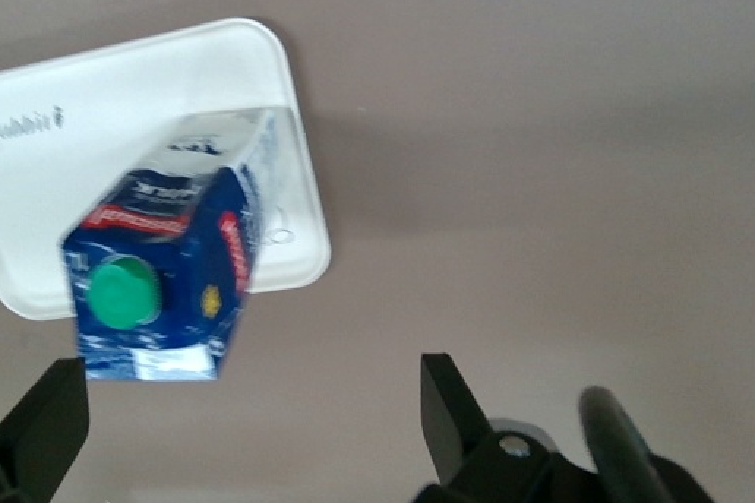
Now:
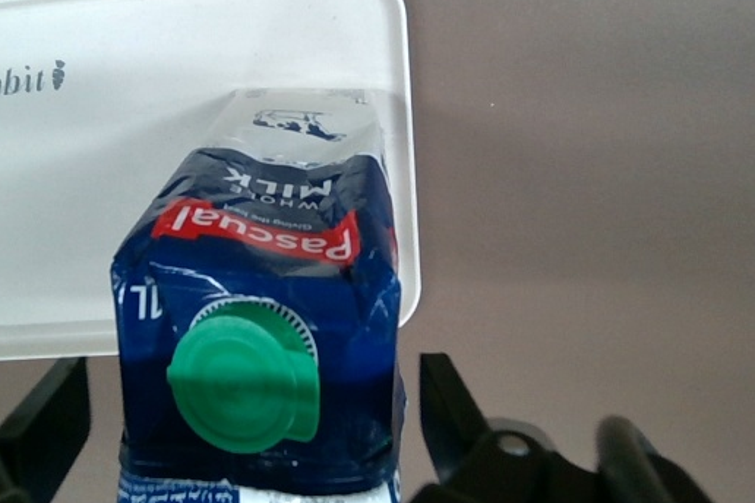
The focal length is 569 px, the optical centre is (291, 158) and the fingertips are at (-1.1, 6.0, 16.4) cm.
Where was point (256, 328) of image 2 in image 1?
[121, 269]
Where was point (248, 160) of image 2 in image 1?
[156, 175]
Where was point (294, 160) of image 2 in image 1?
[188, 172]
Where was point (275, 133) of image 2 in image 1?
[181, 154]
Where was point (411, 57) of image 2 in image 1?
[296, 82]
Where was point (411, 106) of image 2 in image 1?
[300, 116]
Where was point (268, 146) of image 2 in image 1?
[173, 164]
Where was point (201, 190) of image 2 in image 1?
[117, 199]
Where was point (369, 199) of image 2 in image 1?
[209, 197]
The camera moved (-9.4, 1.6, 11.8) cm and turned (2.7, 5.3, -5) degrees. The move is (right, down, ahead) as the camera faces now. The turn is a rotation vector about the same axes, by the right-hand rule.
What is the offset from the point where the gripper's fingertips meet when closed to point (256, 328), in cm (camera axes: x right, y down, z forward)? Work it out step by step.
Match in image 1: (121, 269)
Lens distortion: small
With the camera's turn undone = (121, 269) rotated by (-2.7, -5.3, 5) degrees = (49, 283)
Shift in x = 49 - 256 = -207 px
Pixels from centre = 49 - 291 = -242 px
Depth = (focal length * move right - pixels from centre * move ahead) / shift = (569 * (-9.4) - (-242) * 11.8) / (-207) = (-5348.6 - (-2855.6)) / (-207) = -2493 / (-207) = 12.0 cm
Right of the camera = (x - centre x) * depth / focal length = (256 - 291) * 12.0 / 569 = -0.7 cm
Down from the camera = (y - centre y) * depth / focal length = (328 - 158) * 12.0 / 569 = 3.6 cm
Offset = (right, down, depth) - fingertips = (-0.7, 3.6, 12.0) - (-1.1, 6.0, 16.4) = (0.4, -2.4, -4.4) cm
Between the fingers? no
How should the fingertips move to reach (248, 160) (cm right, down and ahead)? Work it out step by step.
Match in image 1: (156, 175)
Lens distortion: small
With the camera's turn undone = (156, 175) rotated by (-2.7, -5.3, 5) degrees = (97, 188)
Shift in x = 97 - 248 = -151 px
Pixels from centre = 97 - 291 = -194 px
Depth = (focal length * move right - pixels from centre * move ahead) / shift = (569 * (-9.4) - (-194) * 11.8) / (-151) = (-5348.6 - (-2289.2)) / (-151) = -3059.4 / (-151) = 20.3 cm
Right of the camera = (x - centre x) * depth / focal length = (248 - 291) * 20.3 / 569 = -1.5 cm
Down from the camera = (y - centre y) * depth / focal length = (160 - 158) * 20.3 / 569 = 0.1 cm
Offset = (right, down, depth) - fingertips = (-1.5, 0.1, 20.3) - (-1.1, 6.0, 16.4) = (-0.4, -5.9, 3.9) cm
Between the fingers? no
